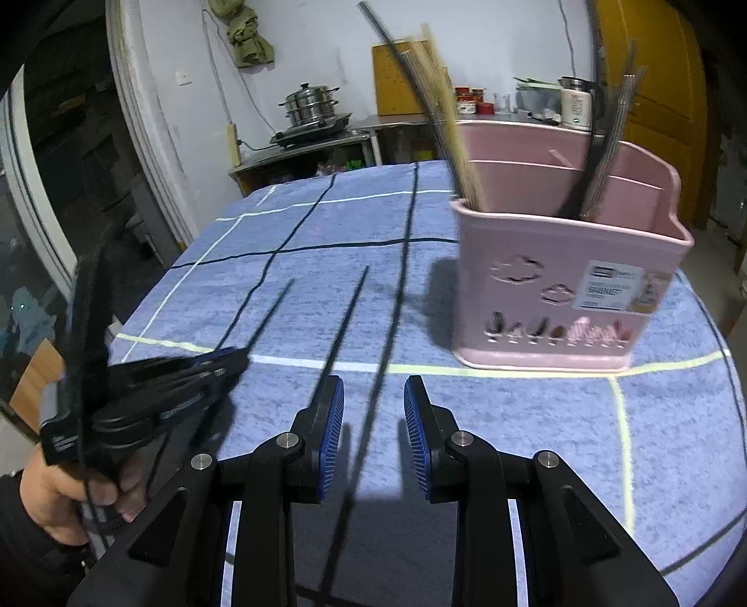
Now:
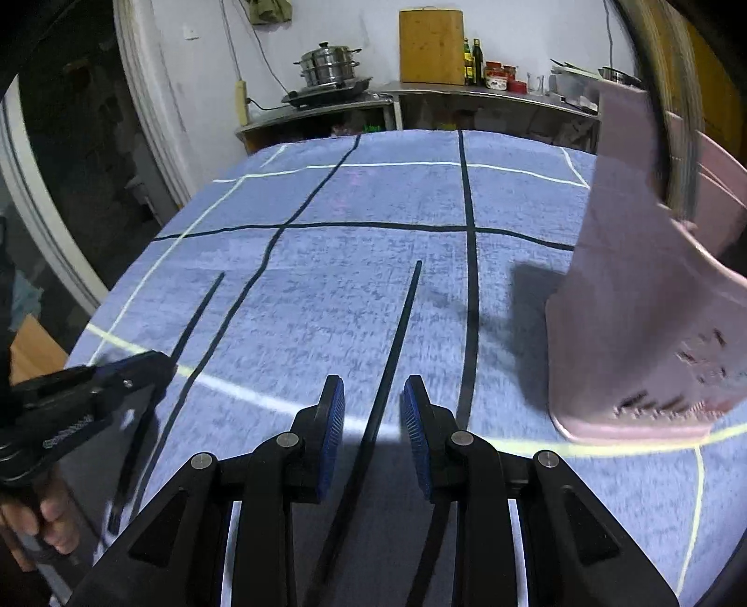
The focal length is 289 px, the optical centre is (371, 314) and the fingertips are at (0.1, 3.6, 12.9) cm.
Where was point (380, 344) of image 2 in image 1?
[337, 318]
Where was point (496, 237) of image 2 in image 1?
[424, 244]
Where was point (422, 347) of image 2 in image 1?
[364, 316]
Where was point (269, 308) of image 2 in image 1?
[266, 305]
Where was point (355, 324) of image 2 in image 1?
[323, 308]
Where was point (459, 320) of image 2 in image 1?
[390, 298]
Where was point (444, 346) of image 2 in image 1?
[377, 315]
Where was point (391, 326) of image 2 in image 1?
[345, 307]
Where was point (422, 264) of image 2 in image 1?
[369, 267]
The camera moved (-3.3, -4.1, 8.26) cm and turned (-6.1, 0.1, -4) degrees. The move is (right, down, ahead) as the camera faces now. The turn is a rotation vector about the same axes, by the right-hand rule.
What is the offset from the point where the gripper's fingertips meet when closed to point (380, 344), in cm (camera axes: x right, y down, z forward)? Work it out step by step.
Same point in image 1: (337, 318)
Lens distortion: small
Without the rotation = (337, 318) rotated by (6.1, -0.1, 4) degrees = (337, 285)
Shift in y = 285 - 344 = -59 px
Pixels from centre = 285 - 314 = -29 px
Depth = (focal length * move down - pixels from centre * move ahead) / shift = (289 * (-4.1) - (-29) * 8.26) / (-59) = (-1184.9 - (-239.54)) / (-59) = -945.36 / (-59) = 16.0 cm
Right of the camera = (x - centre x) * depth / focal length = (380 - 371) * 16.0 / 289 = 0.5 cm
Down from the camera = (y - centre y) * depth / focal length = (344 - 314) * 16.0 / 289 = 1.7 cm
From the fingertips = (right, down, depth) - fingertips = (0.5, 1.7, 16.0) - (0.1, 3.6, 12.9) = (0.4, -1.9, 3.1) cm
Between the fingers? no
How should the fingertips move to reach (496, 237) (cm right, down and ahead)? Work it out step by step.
Same point in image 1: (424, 244)
Lens distortion: too large to triangulate
Depth ~ 19.8 cm
Right of the camera ~ 9.4 cm
Down from the camera ~ -5.8 cm
From the fingertips = (right, down, depth) - fingertips = (9.4, -5.8, 19.8) - (0.1, 3.6, 12.9) = (9.3, -9.4, 6.9) cm
Between the fingers? no
